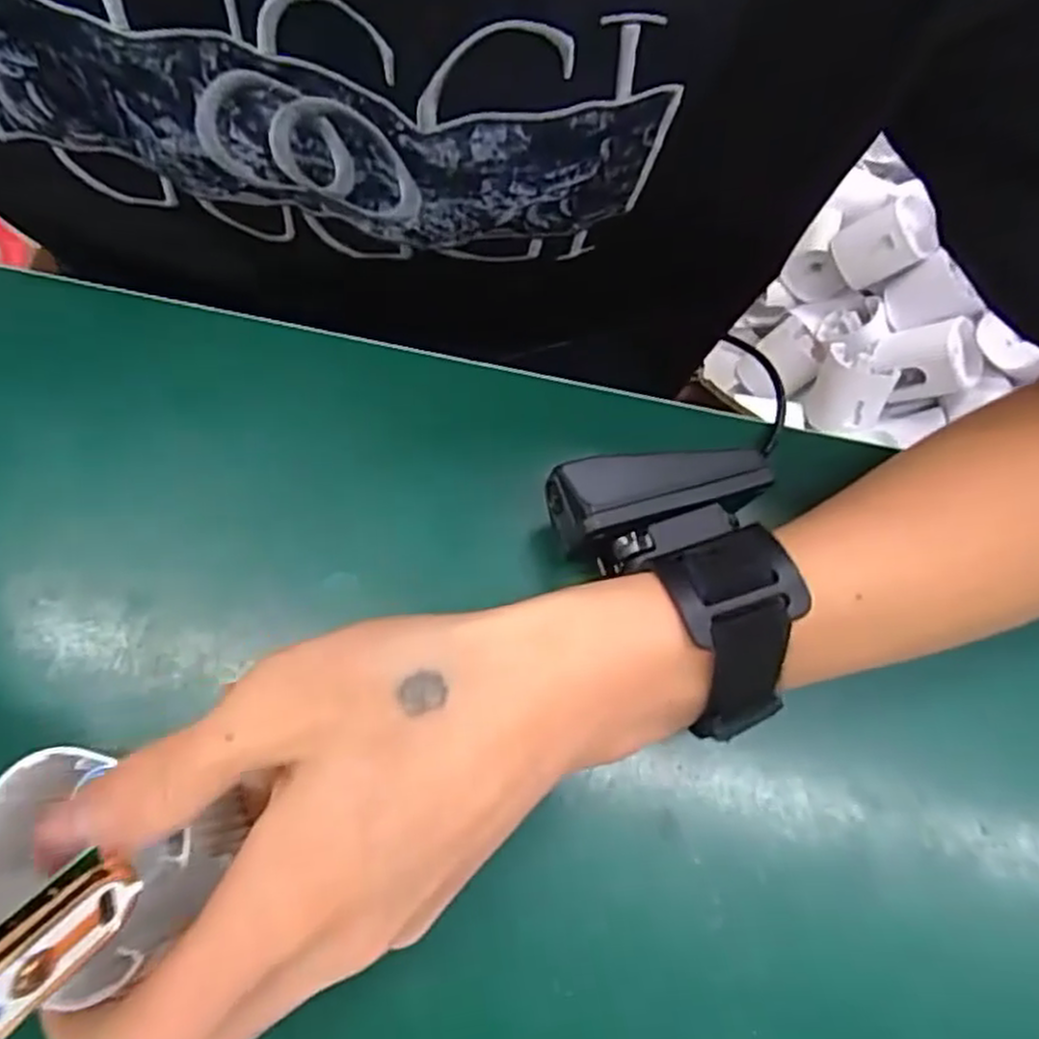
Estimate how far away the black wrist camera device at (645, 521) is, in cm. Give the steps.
Opposite edges: (545, 494), (773, 483)
Actual size ~ 7.4 cm
Apparent size = sqrt((773 - 545)**2 + (494 - 483)**2) = 228 px
Focal length ~ 760 px
Distance = focal length * actual size / apparent size = 760 * 7.4 / 228 = 24.7 cm
